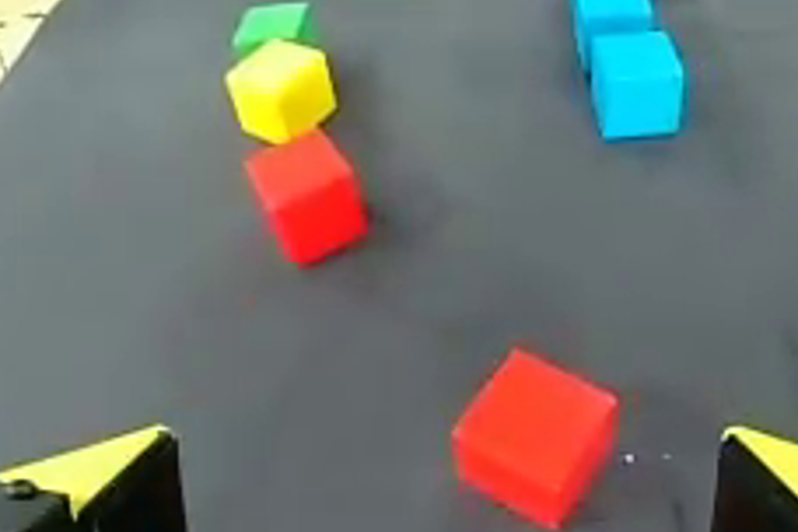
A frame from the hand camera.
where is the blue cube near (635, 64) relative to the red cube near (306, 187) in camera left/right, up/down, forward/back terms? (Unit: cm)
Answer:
right by 11.5 cm, up by 4.6 cm, forward by 3.4 cm
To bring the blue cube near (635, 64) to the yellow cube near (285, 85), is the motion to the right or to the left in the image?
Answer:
left
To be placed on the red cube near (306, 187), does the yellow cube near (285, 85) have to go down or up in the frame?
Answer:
down
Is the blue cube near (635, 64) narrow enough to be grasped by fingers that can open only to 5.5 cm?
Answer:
yes
